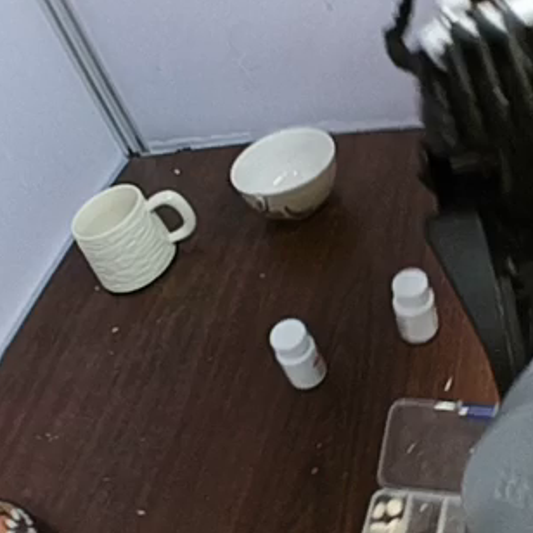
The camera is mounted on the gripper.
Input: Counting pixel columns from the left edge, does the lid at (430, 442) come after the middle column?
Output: yes
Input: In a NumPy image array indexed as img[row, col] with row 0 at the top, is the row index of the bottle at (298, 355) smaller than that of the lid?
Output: yes
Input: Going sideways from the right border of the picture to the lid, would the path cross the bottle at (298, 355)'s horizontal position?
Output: no
